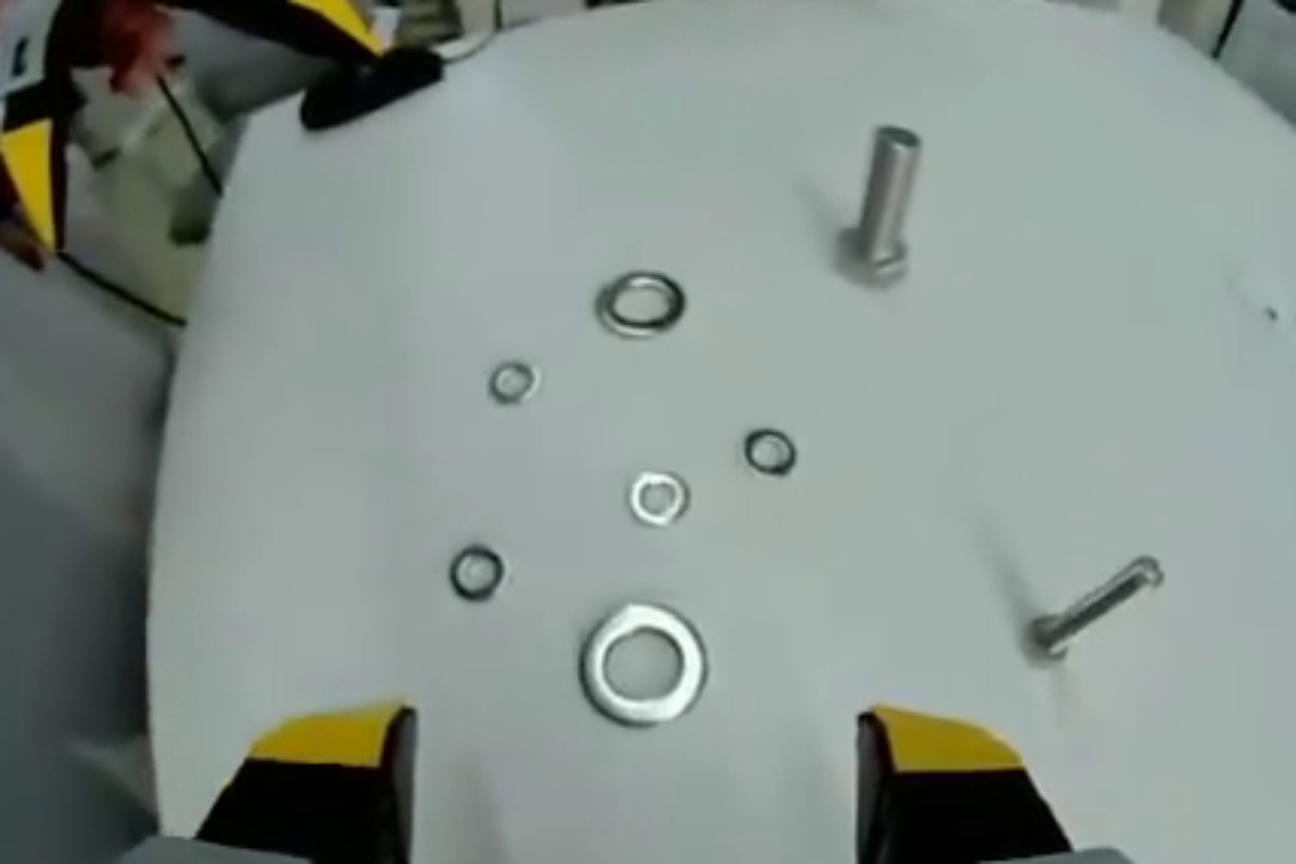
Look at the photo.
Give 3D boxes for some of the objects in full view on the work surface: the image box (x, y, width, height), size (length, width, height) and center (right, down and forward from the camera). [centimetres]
1. silver metal bolt: [1028, 557, 134, 103], [1.4, 0.9, 5.7], [12.5, 5.0, 14.6] cm

